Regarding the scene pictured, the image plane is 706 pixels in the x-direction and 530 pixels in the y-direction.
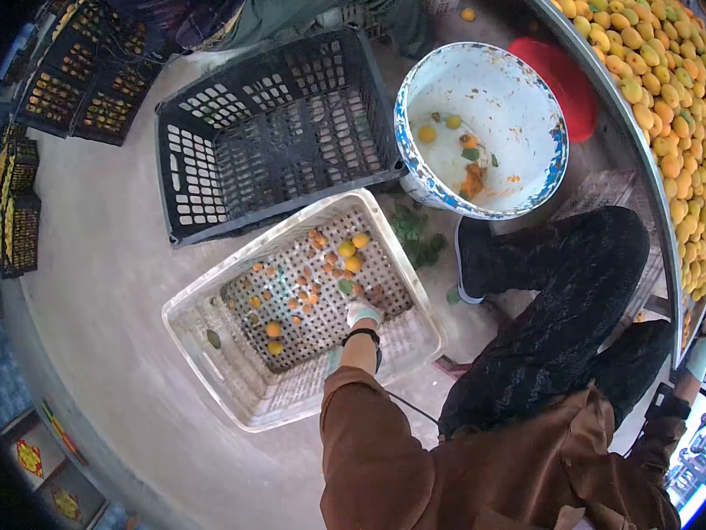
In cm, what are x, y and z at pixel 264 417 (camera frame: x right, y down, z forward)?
(-21.5, 36.2, 54.4)

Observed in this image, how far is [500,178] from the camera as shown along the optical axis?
1.868 ft

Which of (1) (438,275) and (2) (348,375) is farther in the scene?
(1) (438,275)

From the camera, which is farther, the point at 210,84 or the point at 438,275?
the point at 438,275

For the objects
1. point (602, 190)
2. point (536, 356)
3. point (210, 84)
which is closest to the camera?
point (536, 356)

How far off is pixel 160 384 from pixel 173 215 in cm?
80.5

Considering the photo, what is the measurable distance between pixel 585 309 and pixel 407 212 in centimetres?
50.3

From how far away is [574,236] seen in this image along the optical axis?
0.990ft

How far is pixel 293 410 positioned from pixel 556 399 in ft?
1.688

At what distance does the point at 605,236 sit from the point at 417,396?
73.4 cm

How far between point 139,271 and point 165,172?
1.673ft

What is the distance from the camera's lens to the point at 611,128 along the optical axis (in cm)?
55.7

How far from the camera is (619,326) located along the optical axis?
0.457 meters

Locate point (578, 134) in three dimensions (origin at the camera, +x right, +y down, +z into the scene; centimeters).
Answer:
(76.3, -43.8, 59.8)

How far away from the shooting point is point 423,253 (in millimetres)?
708

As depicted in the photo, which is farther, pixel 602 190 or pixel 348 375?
pixel 602 190

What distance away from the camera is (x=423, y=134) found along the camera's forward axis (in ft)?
2.095

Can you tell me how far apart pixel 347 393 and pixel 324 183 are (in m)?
0.528

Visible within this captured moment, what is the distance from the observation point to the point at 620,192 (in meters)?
0.428

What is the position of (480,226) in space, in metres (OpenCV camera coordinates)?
(0.320, -0.094, 0.623)

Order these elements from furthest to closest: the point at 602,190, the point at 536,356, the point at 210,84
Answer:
the point at 602,190 → the point at 210,84 → the point at 536,356

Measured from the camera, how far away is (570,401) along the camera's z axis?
0.270 meters

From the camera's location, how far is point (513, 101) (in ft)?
1.364
